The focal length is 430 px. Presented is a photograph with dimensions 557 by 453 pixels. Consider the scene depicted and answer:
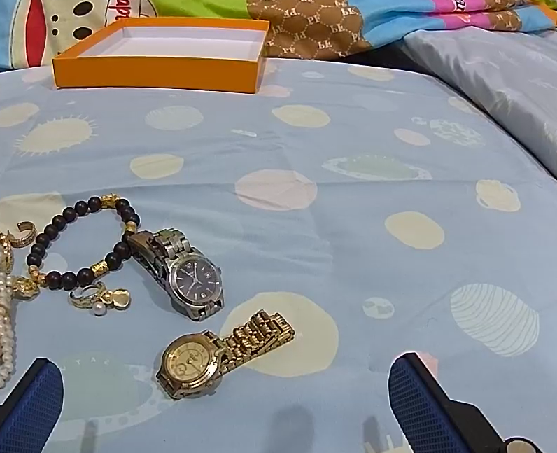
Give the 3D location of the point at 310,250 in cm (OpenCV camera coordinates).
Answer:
(1.6, 1.2, 21.7)

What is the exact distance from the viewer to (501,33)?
2.049 feet

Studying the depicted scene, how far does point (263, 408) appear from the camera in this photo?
14.6 centimetres

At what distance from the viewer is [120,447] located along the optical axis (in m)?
0.127

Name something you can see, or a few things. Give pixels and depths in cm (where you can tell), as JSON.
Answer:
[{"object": "dark bead bracelet", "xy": [78, 238]}, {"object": "gold watch", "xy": [197, 364], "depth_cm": 14.9}, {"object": "empty orange box", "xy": [155, 71], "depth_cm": 37.5}, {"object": "pearl strand", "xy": [7, 342]}, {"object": "silver watch", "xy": [187, 280], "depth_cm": 17.7}]

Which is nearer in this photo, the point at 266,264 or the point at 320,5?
the point at 266,264

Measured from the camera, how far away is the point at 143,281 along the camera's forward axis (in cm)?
19.2

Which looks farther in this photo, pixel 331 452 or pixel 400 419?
pixel 331 452

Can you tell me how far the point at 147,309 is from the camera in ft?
0.585

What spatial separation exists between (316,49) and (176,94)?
0.846 feet

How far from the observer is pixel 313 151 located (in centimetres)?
30.0

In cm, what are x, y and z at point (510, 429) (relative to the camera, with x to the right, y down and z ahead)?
(9.5, 7.8, 14.0)

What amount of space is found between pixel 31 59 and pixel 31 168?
0.343 metres

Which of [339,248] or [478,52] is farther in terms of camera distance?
[478,52]

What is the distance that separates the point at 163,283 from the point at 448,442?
14.1 cm

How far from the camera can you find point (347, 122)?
0.343m

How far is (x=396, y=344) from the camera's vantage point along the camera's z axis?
0.172 m

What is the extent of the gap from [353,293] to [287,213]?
6.6cm
